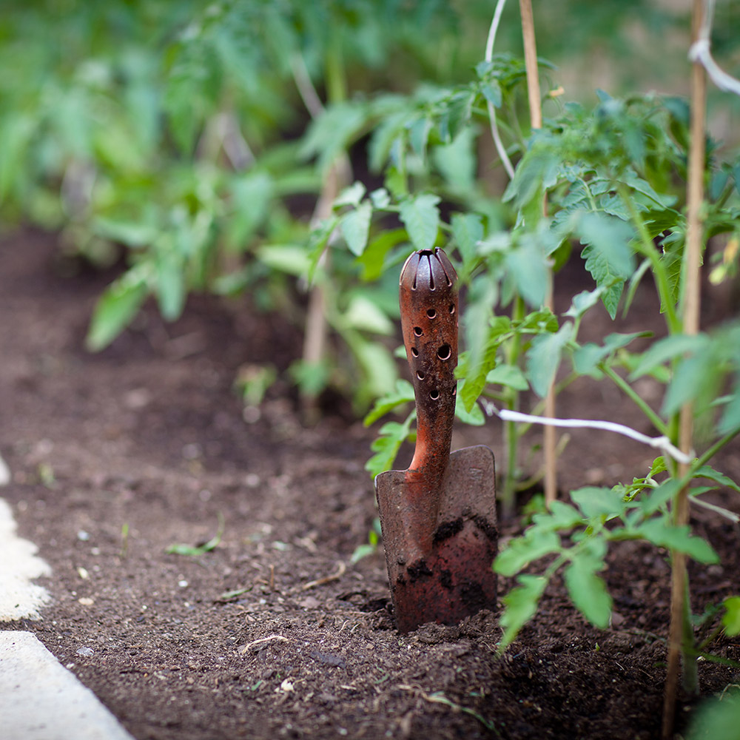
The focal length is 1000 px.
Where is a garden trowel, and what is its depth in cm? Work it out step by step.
Pixel: (434, 476)
Edges: (428, 251), (443, 621)
Size in the image = √((443 - 428)² + (621 - 251)²) = 370 px
True size ≈ 25.8 cm
Distance from the camera = focal length × true size / size in the image = 1000 × 25.8 / 370 = 69.7 cm
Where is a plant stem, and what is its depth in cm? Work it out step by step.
Pixel: (511, 425)
Edges: (507, 516), (517, 295)
Size in the image = √((517 - 507)² + (516 - 295)²) = 221 px
True size ≈ 17.8 cm
Distance from the camera = focal length × true size / size in the image = 1000 × 17.8 / 221 = 80.5 cm
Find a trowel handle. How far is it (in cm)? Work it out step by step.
Pixel: (430, 354)
Edges: (428, 250), (434, 483)
Size in the image = √((434 - 428)² + (483 - 250)²) = 233 px
True size ≈ 15.1 cm
Distance from the camera = focal length × true size / size in the image = 1000 × 15.1 / 233 = 64.8 cm
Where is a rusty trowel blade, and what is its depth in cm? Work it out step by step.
Pixel: (451, 547)
Edges: (427, 621), (459, 450)
Size in the image = √((459 - 427)² + (621 - 450)²) = 174 px
True size ≈ 12.4 cm
Distance from the camera = focal length × true size / size in the image = 1000 × 12.4 / 174 = 71.3 cm
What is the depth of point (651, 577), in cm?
78.9
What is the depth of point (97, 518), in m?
0.863
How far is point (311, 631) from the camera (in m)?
0.693
